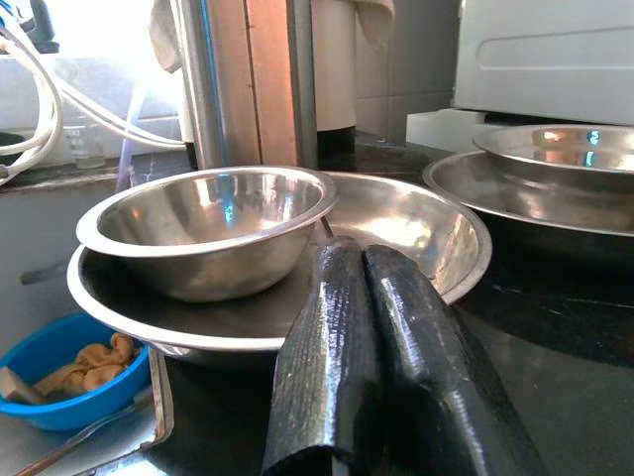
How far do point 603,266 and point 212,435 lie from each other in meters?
0.191

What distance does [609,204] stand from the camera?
8.18 inches

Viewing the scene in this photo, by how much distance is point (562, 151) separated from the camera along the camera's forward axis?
0.279 metres

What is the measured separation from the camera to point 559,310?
0.584 ft

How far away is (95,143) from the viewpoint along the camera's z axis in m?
0.463

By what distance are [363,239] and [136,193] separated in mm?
127

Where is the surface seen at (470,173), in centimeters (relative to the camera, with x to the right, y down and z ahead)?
(11.0, -4.3, 28.9)

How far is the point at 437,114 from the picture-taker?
1.859 feet

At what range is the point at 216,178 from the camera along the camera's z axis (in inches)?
9.11

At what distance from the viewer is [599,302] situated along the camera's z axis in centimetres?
18.1

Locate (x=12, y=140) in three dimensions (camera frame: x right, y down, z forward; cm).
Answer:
(-34.5, -10.3, 44.1)

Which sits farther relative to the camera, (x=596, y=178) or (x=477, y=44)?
(x=477, y=44)

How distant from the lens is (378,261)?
0.081 metres

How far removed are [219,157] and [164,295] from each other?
0.600ft

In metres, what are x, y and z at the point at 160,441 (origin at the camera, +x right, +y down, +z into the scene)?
(-0.049, 0.065, 0.122)

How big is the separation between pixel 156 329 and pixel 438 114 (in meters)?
0.534

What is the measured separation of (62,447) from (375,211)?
0.402 metres

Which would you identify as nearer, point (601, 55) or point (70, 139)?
point (601, 55)

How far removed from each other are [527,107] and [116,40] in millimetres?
487

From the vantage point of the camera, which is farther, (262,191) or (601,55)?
(601,55)

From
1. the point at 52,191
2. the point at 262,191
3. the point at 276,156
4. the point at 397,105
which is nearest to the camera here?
the point at 262,191

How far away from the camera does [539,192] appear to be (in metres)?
0.228

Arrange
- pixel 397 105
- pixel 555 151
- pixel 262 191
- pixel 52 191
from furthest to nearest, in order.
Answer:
pixel 397 105
pixel 52 191
pixel 555 151
pixel 262 191
